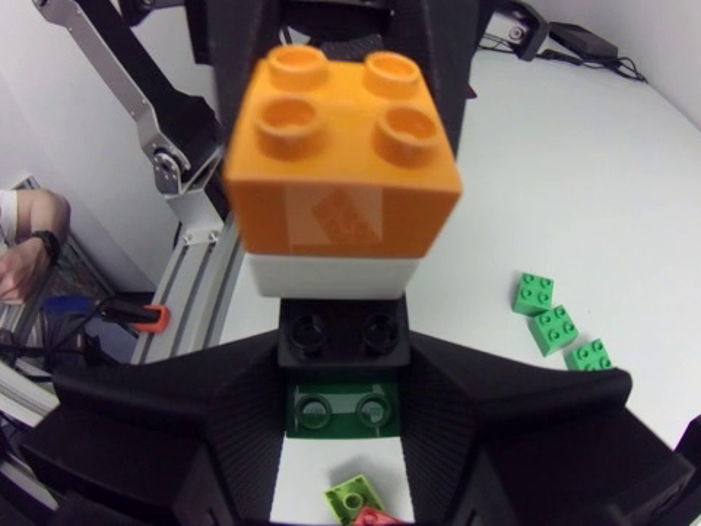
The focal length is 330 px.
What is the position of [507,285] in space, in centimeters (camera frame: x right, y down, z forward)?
(14.6, 2.2, 28.6)

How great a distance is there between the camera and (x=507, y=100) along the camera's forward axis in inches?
19.55

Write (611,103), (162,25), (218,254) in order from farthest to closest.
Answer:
(162,25) → (611,103) → (218,254)

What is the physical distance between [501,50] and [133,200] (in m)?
1.449

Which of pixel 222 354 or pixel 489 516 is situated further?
pixel 222 354

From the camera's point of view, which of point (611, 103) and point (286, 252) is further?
point (611, 103)

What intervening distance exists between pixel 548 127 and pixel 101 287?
1.706 metres

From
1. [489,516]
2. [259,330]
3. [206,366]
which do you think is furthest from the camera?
[259,330]

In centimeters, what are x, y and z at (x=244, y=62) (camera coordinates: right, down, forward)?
(-1.9, -3.5, 4.9)

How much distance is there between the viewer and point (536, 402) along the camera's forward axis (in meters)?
0.040

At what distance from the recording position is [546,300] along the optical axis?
0.243 m

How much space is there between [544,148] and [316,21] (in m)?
0.422

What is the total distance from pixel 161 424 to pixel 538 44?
158 mm

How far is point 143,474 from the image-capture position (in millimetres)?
31

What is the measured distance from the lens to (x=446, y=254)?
323 mm

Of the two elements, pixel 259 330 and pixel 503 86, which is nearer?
pixel 259 330

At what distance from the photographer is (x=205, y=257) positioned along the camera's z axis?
1.122ft

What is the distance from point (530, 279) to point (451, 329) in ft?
0.272

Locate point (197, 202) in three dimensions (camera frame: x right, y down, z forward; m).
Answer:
(-0.169, -0.066, 0.337)

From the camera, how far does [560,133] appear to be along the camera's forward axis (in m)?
0.410

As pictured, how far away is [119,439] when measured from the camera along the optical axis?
35mm

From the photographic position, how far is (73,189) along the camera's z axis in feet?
2.906

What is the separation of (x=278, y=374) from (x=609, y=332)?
0.293 metres
